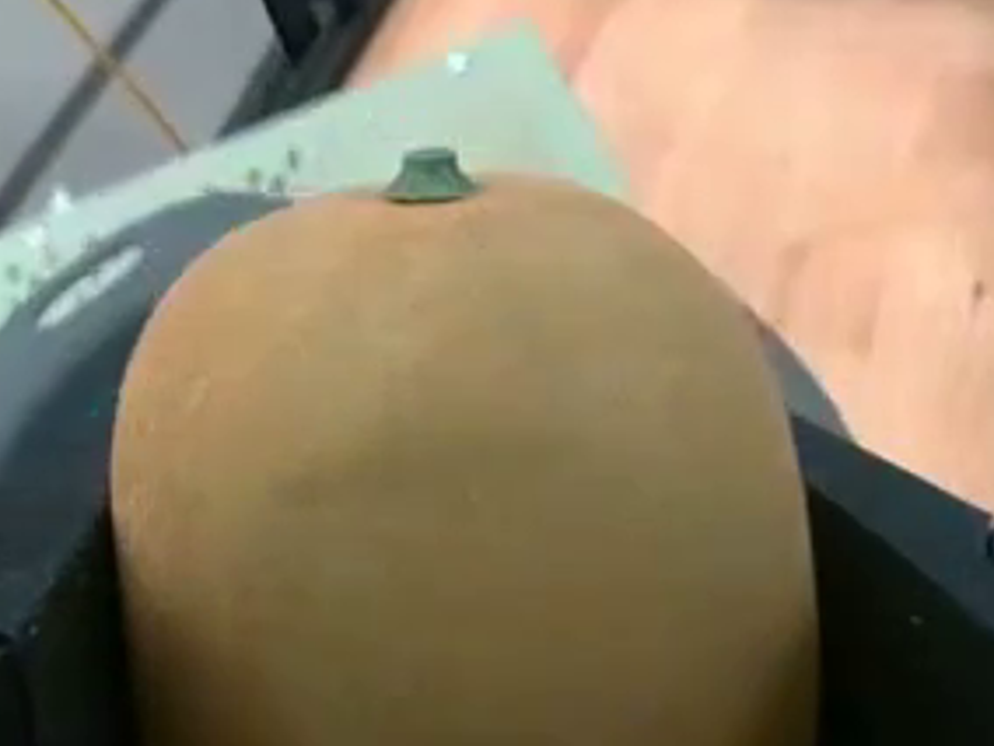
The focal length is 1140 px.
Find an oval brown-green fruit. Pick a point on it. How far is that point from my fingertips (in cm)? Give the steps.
Where the fingertips would meet: pixel (435, 416), depth ≈ 11.0 cm
Oval brown-green fruit: pixel (456, 492), depth ≈ 7.0 cm
Forward = object depth - fingertip depth = 7.0 - 11.0 = -4.0 cm
Right of the fingertips ≈ -0.2 cm
Down from the fingertips ≈ -0.2 cm
Distance = sqrt(forward^2 + right^2 + down^2) = sqrt((-4.0)^2 + (-0.2)^2 + (-0.2)^2) = 4.0 cm
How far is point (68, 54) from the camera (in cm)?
229.0
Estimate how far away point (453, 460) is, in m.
0.07
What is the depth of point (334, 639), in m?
0.07
